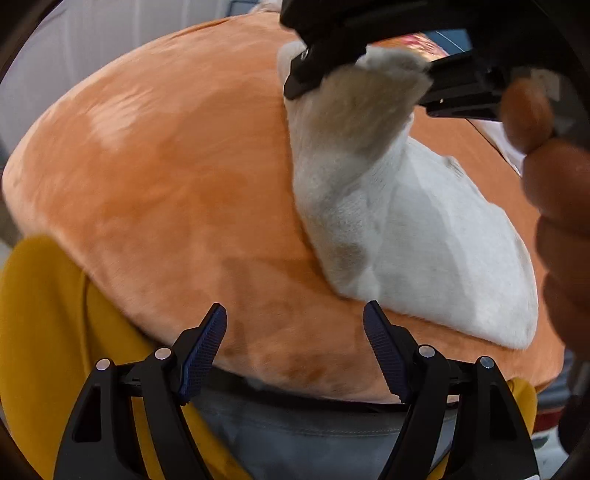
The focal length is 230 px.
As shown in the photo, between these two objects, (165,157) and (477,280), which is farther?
(477,280)

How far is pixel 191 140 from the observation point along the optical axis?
182mm

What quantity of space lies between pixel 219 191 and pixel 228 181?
0.041 feet

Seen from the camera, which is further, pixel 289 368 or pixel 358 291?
pixel 358 291

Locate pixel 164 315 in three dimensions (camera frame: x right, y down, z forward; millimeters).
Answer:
(-85, 44, 124)

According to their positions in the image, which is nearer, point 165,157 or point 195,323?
point 195,323

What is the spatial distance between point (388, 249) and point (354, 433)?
0.180 m

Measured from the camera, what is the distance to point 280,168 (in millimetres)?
197

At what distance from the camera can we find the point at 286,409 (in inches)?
6.12

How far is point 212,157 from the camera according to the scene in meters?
0.180

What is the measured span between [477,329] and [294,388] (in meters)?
0.226

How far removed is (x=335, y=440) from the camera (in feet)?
0.491

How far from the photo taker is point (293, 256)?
16.7cm

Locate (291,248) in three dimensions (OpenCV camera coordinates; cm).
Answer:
(-0.3, 0.0, 16.9)

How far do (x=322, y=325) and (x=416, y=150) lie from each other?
11.69 inches

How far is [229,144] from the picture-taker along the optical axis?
0.629 ft

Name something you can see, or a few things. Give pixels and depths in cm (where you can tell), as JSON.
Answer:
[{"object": "cream knitted sweater", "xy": [424, 236], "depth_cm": 21.7}, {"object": "yellow garment", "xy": [40, 332]}, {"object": "orange plush bed cover", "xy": [177, 177], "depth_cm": 16.2}]

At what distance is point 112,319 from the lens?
4.29 inches
